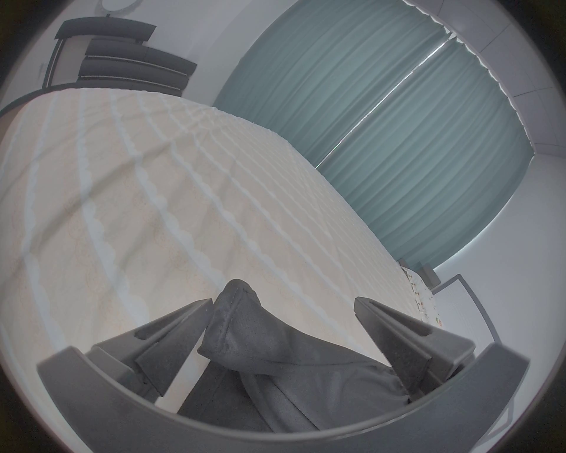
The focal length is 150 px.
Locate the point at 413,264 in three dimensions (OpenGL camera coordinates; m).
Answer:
(1.449, -0.425, -1.339)

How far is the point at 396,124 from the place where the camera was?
1.01 m

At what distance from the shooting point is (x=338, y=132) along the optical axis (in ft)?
4.08

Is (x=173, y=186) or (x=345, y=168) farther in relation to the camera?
(x=345, y=168)

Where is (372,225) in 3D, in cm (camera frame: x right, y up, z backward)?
(90.2, 1.3, -140.6)

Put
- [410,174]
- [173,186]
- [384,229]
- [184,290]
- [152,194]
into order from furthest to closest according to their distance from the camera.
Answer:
1. [384,229]
2. [410,174]
3. [173,186]
4. [152,194]
5. [184,290]

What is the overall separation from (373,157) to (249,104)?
1479 mm

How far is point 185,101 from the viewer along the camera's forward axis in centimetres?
36.3

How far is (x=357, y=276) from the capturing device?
0.37m

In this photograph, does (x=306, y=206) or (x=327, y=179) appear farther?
(x=327, y=179)

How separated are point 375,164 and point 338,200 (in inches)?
29.04

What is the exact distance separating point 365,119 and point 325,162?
57.0cm

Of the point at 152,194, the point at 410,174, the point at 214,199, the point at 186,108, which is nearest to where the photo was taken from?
the point at 152,194

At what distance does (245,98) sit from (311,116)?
0.86m

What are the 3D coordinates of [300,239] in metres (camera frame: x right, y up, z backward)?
(0.036, -0.025, -0.301)

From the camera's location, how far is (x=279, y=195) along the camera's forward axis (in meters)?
0.36

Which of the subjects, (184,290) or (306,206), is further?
(306,206)

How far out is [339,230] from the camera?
0.51 meters

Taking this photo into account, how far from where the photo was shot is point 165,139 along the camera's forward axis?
20.7cm

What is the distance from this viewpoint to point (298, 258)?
0.841 ft

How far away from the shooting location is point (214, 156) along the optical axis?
0.930 ft

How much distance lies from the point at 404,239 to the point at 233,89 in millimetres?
2615

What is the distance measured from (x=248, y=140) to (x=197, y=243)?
1.583ft
